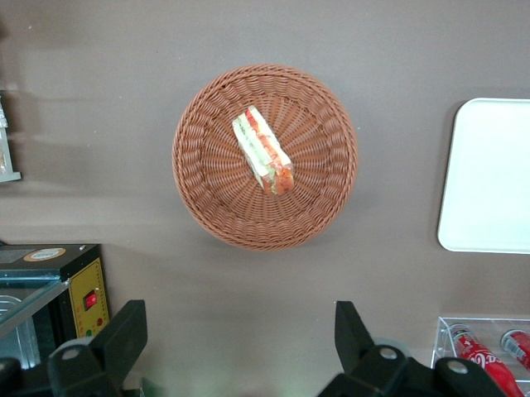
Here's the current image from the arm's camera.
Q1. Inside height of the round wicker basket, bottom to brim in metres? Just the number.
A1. 0.049

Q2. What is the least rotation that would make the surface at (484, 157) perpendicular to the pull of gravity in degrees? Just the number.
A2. 0

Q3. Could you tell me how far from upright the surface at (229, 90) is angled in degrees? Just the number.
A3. 31

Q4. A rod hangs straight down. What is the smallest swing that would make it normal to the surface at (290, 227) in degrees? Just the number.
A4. 53

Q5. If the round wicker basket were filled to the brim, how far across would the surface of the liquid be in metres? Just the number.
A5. 0.274

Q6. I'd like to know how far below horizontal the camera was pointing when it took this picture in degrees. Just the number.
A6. 79

